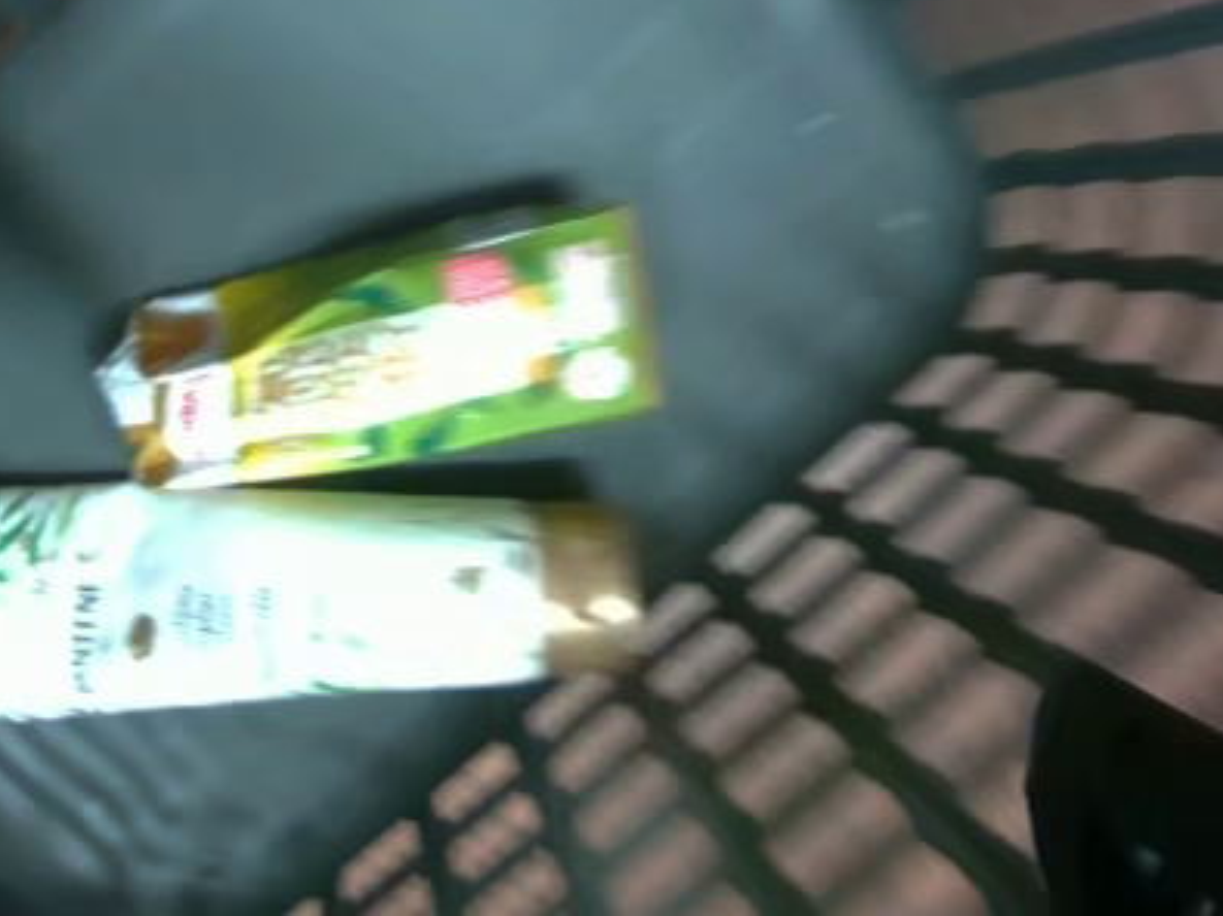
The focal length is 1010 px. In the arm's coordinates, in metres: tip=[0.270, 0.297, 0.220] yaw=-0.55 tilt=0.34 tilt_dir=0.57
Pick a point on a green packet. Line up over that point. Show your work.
Green packet: pixel (450, 341)
Spot straight below the gripper: (381, 402)
Offset right in the image ≈ 0.018 m
Offset up in the image ≈ 0.015 m
Image right, in the arm's axes = (cos(yaw), sin(yaw)) = (cos(-0.55), sin(-0.55)) = (0.853, -0.523)
Image up, in the arm's axes = (-sin(yaw), cos(yaw)) = (0.523, 0.853)
Move = offset right · image right + offset up · image up = 0.018 · (0.853, -0.523) + 0.015 · (0.523, 0.853) = (0.023, 0.003) m
Goal = tip + move = (0.270, 0.297) + (0.023, 0.003) = (0.293, 0.300) m
Distance to move = √(0.023² + 0.003²) = 0.023 m
Lined up before the move (within 0.02 m)? 0.023 ≥ 0.02, so no
